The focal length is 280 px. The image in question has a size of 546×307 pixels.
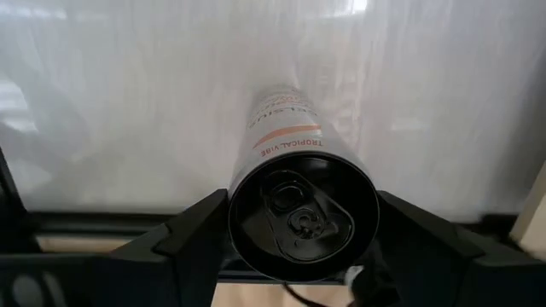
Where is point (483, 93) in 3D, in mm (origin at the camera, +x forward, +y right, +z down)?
(224, 169, -50)

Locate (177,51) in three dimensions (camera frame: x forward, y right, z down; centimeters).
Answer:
(21.3, -7.7, -8.0)

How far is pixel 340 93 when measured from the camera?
0.23 meters

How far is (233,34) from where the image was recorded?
20.9 cm

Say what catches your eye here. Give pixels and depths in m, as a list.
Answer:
- white can [293,184]: 0.090 m

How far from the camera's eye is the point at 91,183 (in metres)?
0.25

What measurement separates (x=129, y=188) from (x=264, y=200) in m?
0.21

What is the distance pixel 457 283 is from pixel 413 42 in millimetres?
198

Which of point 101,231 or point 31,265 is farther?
point 101,231

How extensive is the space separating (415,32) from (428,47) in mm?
16

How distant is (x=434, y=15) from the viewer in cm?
20.4

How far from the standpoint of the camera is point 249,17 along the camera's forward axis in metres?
0.20

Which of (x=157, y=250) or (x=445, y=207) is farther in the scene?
(x=445, y=207)

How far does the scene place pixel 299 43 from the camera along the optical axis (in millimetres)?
211

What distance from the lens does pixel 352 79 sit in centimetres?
22.1

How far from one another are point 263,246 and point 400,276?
45mm

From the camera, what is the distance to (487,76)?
0.719 feet

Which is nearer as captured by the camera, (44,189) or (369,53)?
(369,53)
